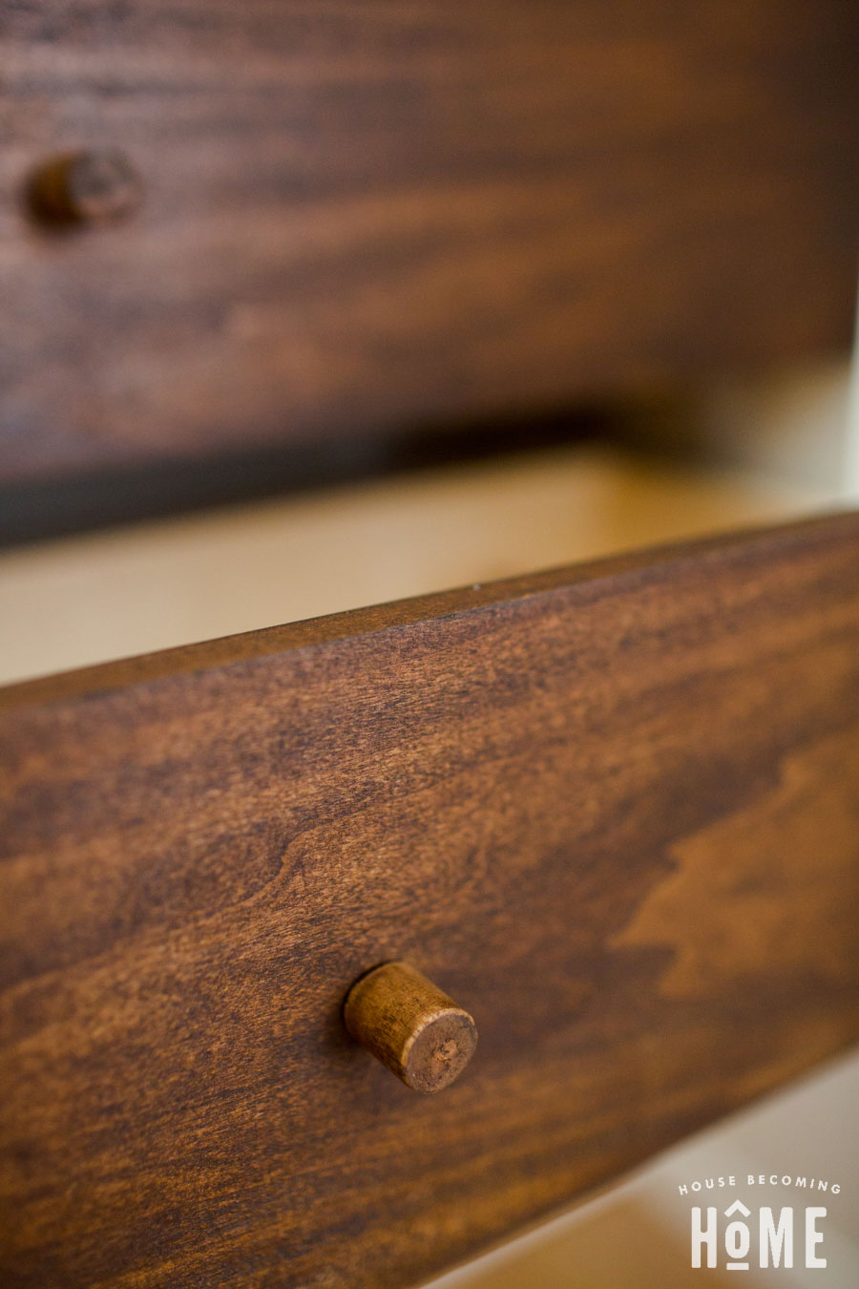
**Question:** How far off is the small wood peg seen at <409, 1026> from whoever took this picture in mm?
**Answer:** 275 mm

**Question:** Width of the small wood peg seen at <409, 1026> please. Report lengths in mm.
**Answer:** 16 mm

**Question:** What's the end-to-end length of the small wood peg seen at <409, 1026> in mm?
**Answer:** 24 mm

